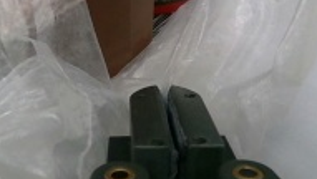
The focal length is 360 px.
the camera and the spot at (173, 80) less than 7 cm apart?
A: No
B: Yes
A: No
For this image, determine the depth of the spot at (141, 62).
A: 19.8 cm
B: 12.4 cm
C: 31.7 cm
B: 12.4 cm
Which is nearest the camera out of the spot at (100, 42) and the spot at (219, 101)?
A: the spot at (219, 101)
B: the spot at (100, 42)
B: the spot at (100, 42)
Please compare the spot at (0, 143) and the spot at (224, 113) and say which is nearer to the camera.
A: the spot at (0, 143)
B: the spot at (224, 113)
A: the spot at (0, 143)
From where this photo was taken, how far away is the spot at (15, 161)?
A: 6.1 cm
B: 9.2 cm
B: 9.2 cm
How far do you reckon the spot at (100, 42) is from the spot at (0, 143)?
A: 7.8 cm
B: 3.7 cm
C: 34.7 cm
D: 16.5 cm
B: 3.7 cm
